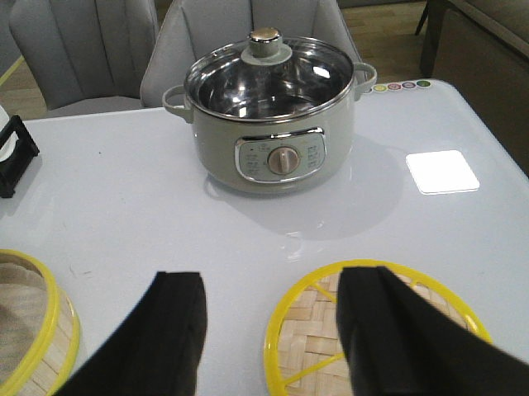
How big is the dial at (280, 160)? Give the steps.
True size ≈ 4.1 cm
Edge pixels: (268, 160), (299, 160)
Size in pixels = 299 - 268 = 31 px
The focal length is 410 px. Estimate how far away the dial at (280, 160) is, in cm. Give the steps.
Distance from the camera = focal length · true size / size in pixels = 410 · 4.1 / 31 = 54.2 cm
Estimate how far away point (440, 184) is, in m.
0.59
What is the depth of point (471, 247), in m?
0.51
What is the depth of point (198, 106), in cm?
52.8
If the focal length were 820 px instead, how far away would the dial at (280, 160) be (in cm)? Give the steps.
Distance from the camera = focal length · true size / size in pixels = 820 · 4.1 / 31 = 108.5 cm
